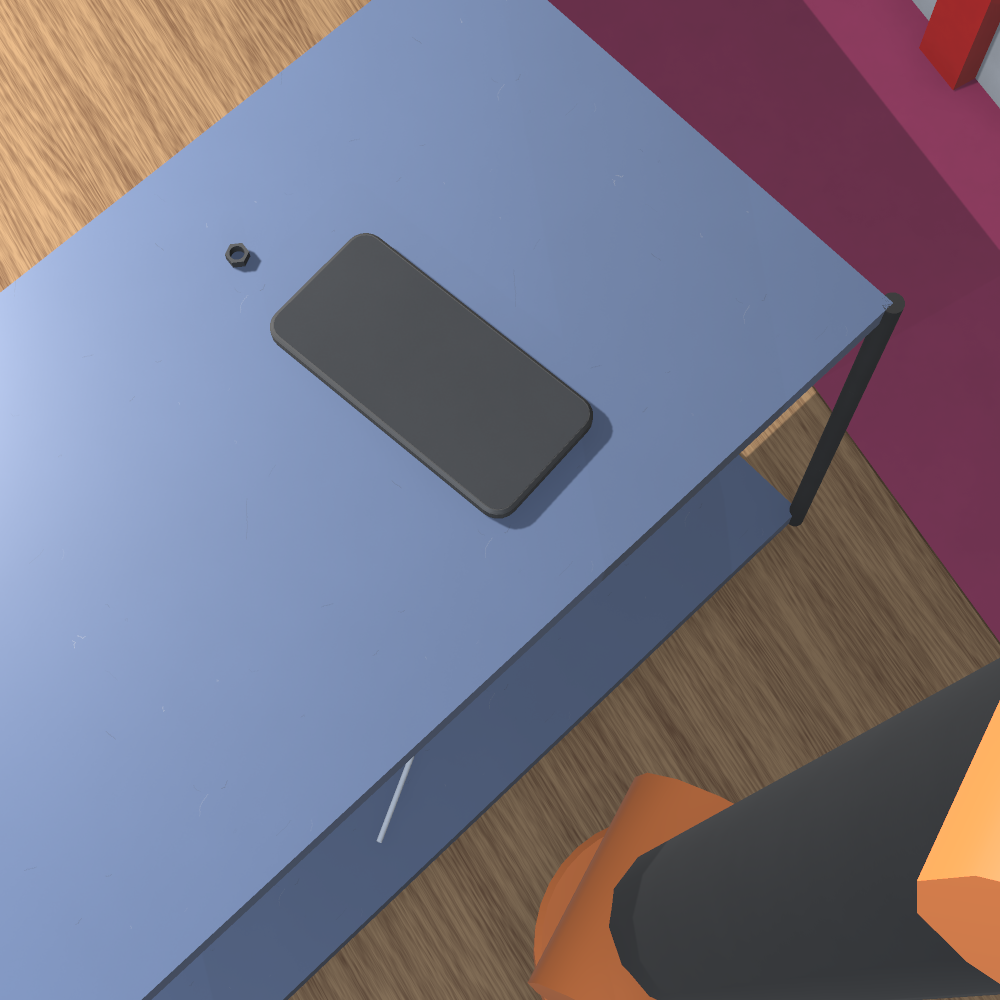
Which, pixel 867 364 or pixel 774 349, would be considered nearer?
pixel 774 349

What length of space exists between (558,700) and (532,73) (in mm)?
367

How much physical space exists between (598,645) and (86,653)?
371mm

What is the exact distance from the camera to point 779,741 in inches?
41.06

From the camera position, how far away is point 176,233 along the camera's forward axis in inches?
32.59

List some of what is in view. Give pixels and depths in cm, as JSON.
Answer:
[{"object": "nut", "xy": [234, 249], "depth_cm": 82.2}]

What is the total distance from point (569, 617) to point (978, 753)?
723 mm

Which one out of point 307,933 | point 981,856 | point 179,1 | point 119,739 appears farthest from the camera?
point 179,1

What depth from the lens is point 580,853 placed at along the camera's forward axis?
0.986 metres

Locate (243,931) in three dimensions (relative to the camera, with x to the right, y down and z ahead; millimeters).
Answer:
(-142, 239, 992)

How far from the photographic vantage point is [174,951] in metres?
0.717

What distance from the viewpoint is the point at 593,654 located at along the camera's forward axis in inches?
41.18

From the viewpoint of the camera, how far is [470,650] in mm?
759

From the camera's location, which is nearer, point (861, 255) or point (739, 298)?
point (739, 298)

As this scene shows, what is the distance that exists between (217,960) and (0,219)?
49.8 cm

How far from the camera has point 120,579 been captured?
2.527ft

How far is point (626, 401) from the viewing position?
0.799 m

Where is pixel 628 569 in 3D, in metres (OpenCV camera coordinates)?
(0.076, 0.041, 1.064)
